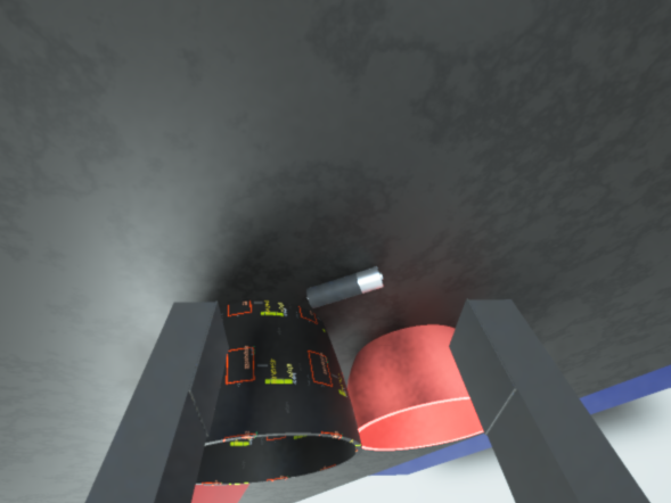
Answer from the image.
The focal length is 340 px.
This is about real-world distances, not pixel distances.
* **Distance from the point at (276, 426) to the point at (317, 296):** 8.4 centimetres
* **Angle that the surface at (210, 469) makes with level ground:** 88 degrees
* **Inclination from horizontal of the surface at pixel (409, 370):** 82 degrees
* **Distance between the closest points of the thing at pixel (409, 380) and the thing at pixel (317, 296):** 7.6 centimetres
